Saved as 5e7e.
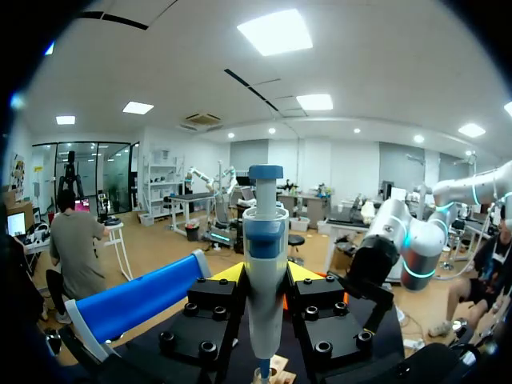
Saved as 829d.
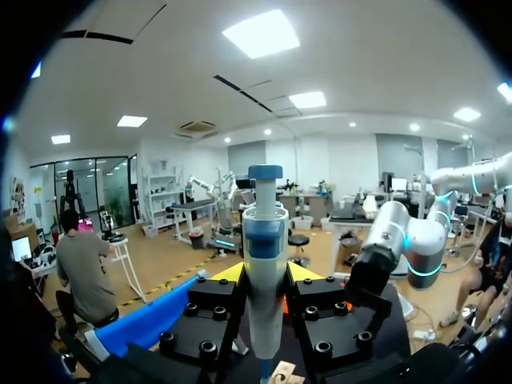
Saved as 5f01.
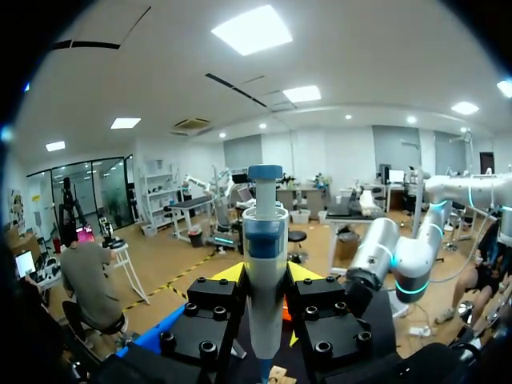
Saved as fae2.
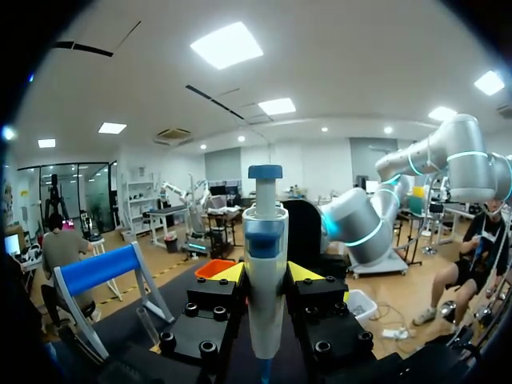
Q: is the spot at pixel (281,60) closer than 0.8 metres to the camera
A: No
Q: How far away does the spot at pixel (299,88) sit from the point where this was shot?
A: 2.22 metres
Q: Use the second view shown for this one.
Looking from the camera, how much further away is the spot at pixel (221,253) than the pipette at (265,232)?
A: 2.52 metres
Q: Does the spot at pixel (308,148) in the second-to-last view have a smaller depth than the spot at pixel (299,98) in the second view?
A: No
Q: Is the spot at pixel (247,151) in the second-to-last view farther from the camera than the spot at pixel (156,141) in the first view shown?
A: Yes
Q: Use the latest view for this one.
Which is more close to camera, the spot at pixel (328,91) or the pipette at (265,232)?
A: The pipette at (265,232)
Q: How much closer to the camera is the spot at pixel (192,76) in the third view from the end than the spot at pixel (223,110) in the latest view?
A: 1.25 metres
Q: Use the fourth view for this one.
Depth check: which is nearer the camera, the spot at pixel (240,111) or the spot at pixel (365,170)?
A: The spot at pixel (240,111)
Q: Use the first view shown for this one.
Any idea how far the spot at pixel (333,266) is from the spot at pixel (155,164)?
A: 4.53 metres
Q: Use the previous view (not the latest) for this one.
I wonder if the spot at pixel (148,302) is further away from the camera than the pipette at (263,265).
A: Yes
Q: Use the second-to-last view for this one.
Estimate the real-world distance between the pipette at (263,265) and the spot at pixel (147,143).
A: 5.12 metres
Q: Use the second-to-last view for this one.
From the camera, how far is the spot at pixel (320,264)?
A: 2.10 metres
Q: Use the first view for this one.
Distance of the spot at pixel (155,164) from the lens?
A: 3.72 metres
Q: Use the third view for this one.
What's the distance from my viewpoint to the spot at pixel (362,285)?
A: 0.22 metres
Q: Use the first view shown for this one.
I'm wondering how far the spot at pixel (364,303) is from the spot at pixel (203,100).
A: 3.49 metres
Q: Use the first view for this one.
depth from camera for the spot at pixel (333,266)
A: 2.14 metres
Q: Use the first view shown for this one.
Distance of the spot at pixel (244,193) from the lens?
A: 2.62 metres
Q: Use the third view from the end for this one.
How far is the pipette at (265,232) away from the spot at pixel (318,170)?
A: 5.10 metres
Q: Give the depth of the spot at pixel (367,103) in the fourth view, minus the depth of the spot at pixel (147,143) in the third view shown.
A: -1.29 metres
